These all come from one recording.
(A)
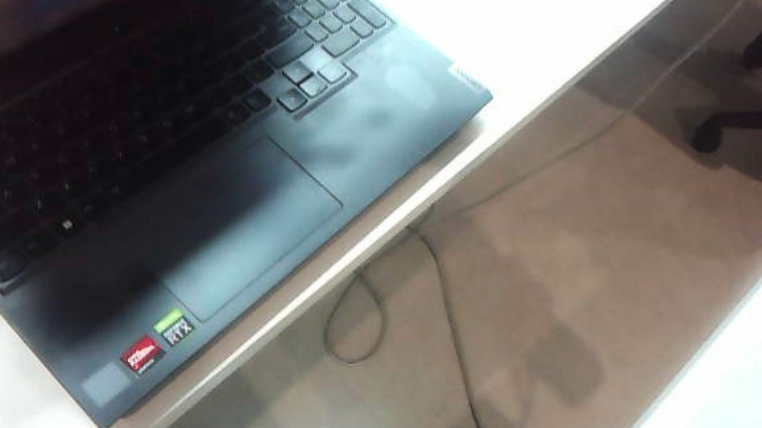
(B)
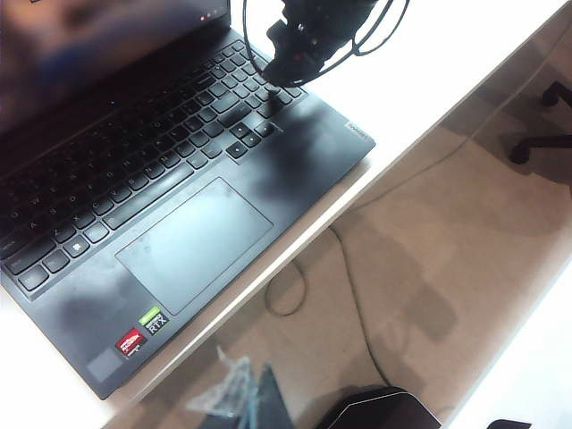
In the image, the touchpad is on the left.
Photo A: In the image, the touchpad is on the left.
